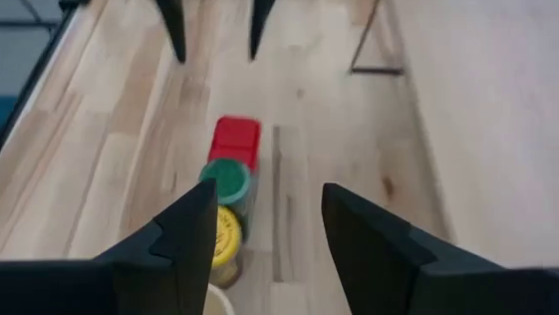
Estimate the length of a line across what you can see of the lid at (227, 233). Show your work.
True size ~ 3.9 cm
Edge pixels: (225, 262), (230, 211)
Size in pixels = sqrt((230 - 225)**2 + (262 - 211)**2) = 51 px
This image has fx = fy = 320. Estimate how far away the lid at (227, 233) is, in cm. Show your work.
Depth = focal length * true size / size in pixels = 320 * 3.9 / 51 = 24.5 cm
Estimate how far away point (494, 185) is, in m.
0.219
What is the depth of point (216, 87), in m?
0.476
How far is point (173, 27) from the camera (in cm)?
27.4
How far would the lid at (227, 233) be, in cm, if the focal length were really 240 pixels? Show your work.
Depth = focal length * true size / size in pixels = 240 * 3.9 / 51 = 18.4 cm
